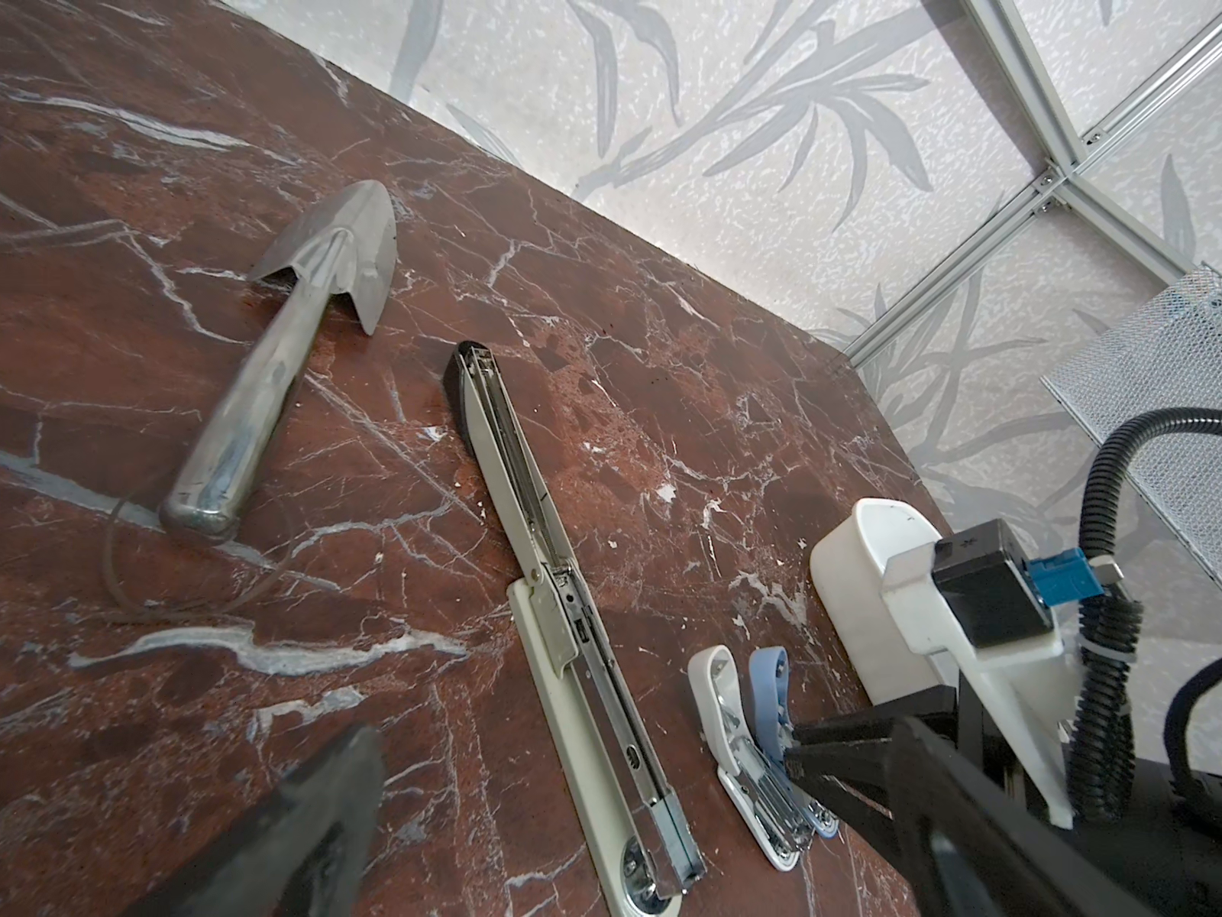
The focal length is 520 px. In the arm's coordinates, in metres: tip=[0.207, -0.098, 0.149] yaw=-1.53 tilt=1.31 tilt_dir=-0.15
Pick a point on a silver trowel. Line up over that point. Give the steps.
Silver trowel: pixel (337, 246)
Going straight down, the gripper lands at: (385, 873)
Gap right in the picture ≈ -0.117 m
Gap up in the picture ≈ 0.254 m
Picture right, in the arm's axes = (cos(yaw), sin(yaw)) = (cos(-1.53), sin(-1.53)) = (0.041, -0.999)
Picture up, in the arm's axes = (-sin(yaw), cos(yaw)) = (0.999, 0.041)
Move = gap right × picture right + gap up × picture up = -0.117 × (0.041, -0.999) + 0.254 × (0.999, 0.041) = (0.249, 0.127) m
Target = tip + move = (0.207, -0.098) + (0.249, 0.127) = (0.456, 0.029) m
Length of the move = √(0.249² + 0.127²) = 0.280 m
Lined up to begin with (within 0.02 m)? 0.280 ≥ 0.02, so no
